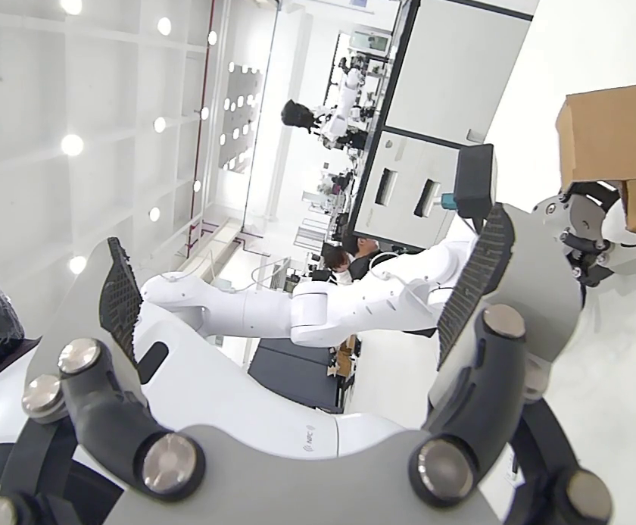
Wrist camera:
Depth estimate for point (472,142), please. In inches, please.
41 inches
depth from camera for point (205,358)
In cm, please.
53 centimetres
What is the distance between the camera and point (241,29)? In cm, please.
591 centimetres
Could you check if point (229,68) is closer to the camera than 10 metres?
yep
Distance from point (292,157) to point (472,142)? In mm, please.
5355 millimetres
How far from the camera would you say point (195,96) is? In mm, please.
5949 millimetres
